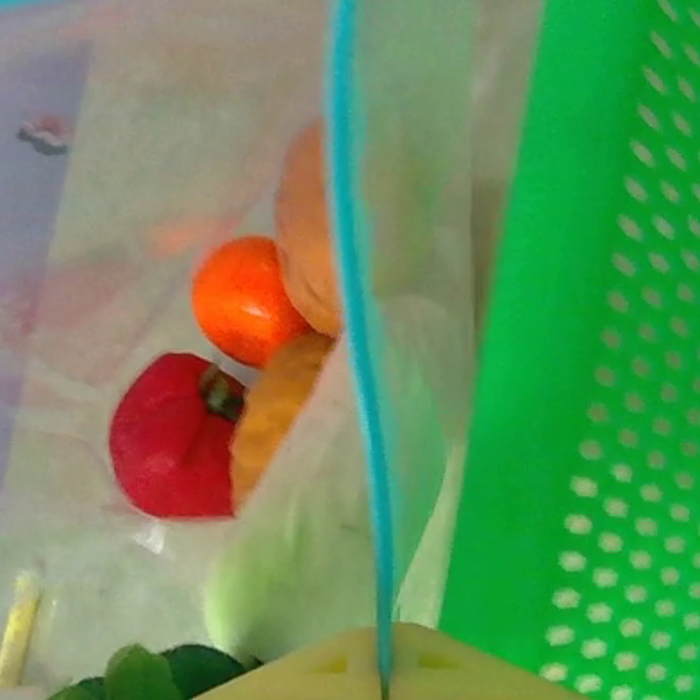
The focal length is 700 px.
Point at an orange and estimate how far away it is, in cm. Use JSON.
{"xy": [243, 309], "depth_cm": 25.8}
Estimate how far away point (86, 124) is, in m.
0.53
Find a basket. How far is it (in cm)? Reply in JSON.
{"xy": [695, 533], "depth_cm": 15.8}
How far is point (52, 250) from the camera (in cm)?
53.8
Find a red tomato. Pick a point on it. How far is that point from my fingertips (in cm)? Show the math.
Where the fingertips would meet: pixel (382, 659), depth ≈ 9.3 cm
Red tomato: pixel (175, 420), depth ≈ 28.5 cm
Ahead = object depth − fingertip depth = 28.5 − 9.3 = 19.2 cm
Right of the fingertips ≈ -8.1 cm
Down from the fingertips ≈ -2.3 cm
Total distance = √(ahead² + right² + down²) = √(19.2² + (-8.1)² + (-2.3)²) = 21.0 cm
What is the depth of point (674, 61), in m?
0.15
